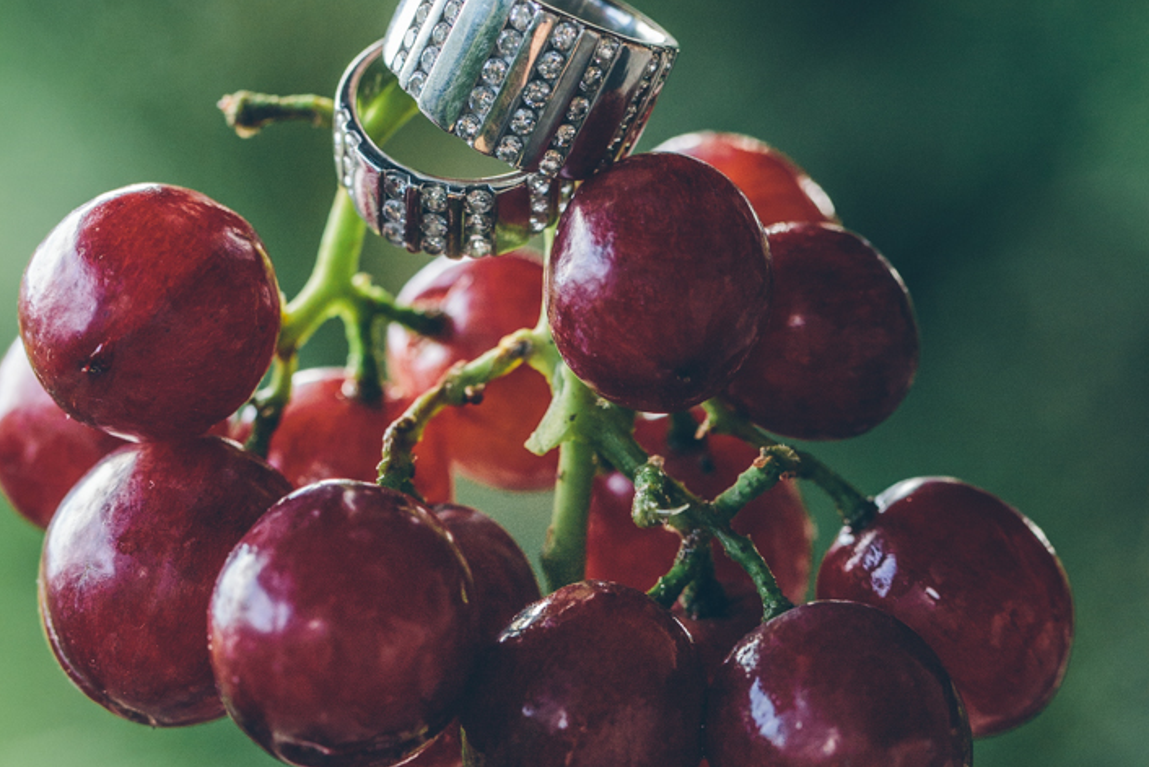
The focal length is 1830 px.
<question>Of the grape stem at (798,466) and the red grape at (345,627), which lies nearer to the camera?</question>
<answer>The red grape.</answer>
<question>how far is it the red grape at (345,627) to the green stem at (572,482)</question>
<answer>Roughly 34 mm in a straight line.</answer>
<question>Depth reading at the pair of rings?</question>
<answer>145 mm, roughly.</answer>
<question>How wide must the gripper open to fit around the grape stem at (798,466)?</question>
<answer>Something like 3 mm.</answer>
